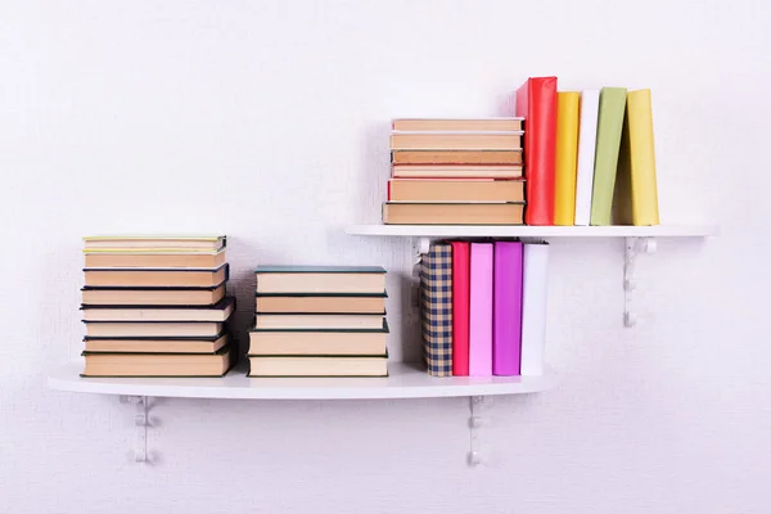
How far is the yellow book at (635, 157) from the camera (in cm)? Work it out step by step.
Opposite edges: (637, 89), (637, 226)
Real size: about 23.6 cm
Size in the image = 226 - 89 = 137 px
Focal length: about 730 px
Distance from the camera = focal length * real size / size in the image = 730 * 23.6 / 137 = 125.8 cm
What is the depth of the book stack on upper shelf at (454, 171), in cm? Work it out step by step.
Opposite edges: (387, 180), (525, 180)
Real size: about 23.7 cm
Size in the image = 525 - 387 = 138 px
Distance from the camera = focal length * real size / size in the image = 730 * 23.7 / 138 = 125.4 cm
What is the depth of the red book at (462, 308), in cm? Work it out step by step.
Opposite edges: (461, 241), (460, 376)
Real size: about 23.4 cm
Size in the image = sqrt((461 - 460)^2 + (376 - 241)^2) = 135 px
Distance from the camera = focal length * real size / size in the image = 730 * 23.4 / 135 = 126.5 cm
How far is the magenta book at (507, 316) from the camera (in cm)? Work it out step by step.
Opposite edges: (509, 241), (505, 376)
Real size: about 23.5 cm
Size in the image = sqrt((509 - 505)^2 + (376 - 241)^2) = 135 px
Distance from the camera = focal length * real size / size in the image = 730 * 23.5 / 135 = 127.1 cm
